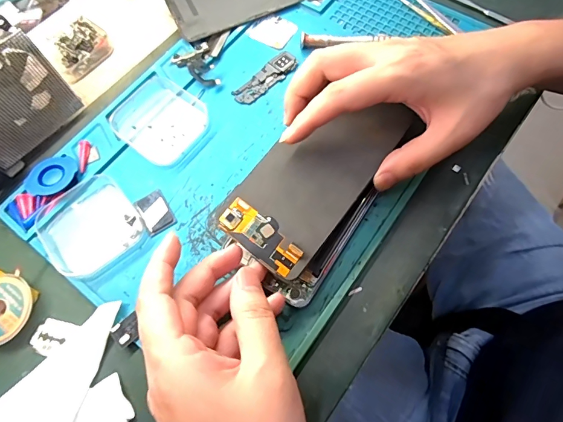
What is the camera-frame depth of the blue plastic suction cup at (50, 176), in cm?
28.9
